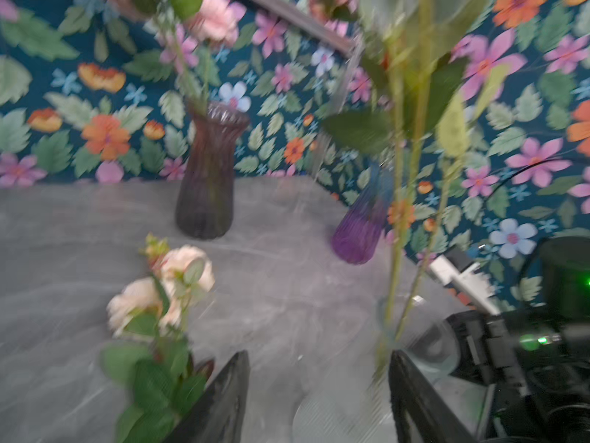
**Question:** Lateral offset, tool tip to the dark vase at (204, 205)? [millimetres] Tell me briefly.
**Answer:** 201 mm to the left, more or less.

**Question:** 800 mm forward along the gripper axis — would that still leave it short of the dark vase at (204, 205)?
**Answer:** nope

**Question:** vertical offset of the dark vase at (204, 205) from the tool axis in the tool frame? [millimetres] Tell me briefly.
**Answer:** It's 79 mm down.

